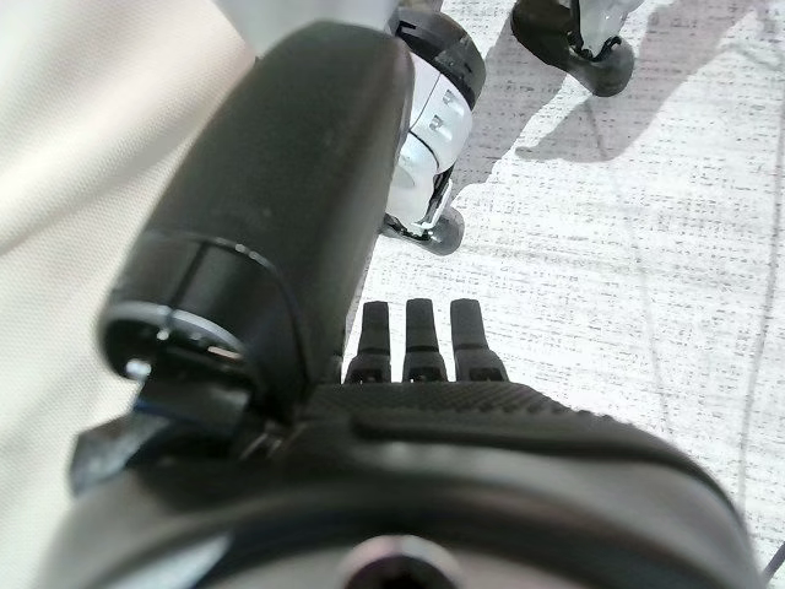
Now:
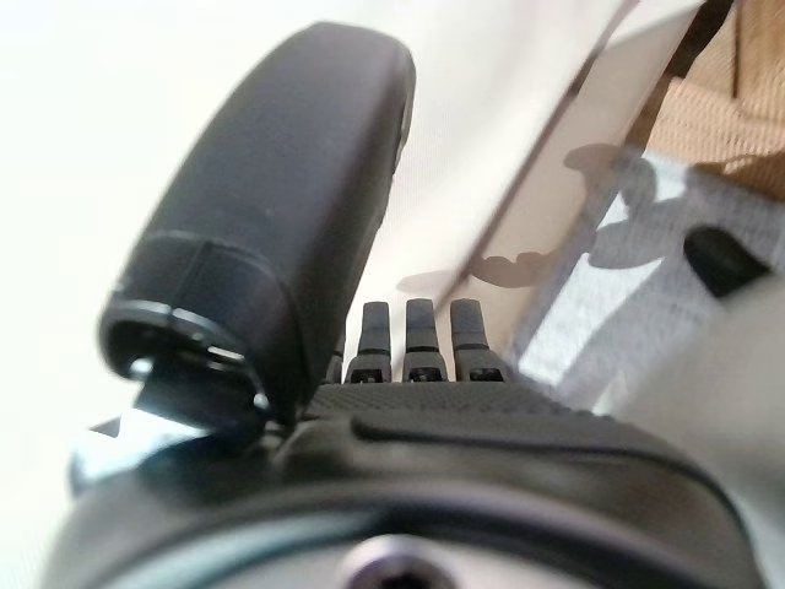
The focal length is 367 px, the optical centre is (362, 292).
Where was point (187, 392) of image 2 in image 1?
on the gripper
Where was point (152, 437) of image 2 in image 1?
moved
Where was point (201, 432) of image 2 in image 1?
moved
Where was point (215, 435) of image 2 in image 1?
on the gripper
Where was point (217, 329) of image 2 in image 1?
on the gripper
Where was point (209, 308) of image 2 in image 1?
on the gripper
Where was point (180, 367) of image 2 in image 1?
on the gripper
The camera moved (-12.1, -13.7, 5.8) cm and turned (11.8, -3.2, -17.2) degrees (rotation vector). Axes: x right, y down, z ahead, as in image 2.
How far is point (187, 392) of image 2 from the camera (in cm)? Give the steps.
Match in image 1: it moves with the camera, so can't triangulate
Estimated depth ≈ 5.6 cm
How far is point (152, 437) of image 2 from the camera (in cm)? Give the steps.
Match in image 1: it moved, so can't triangulate
Estimated depth ≈ 5.4 cm
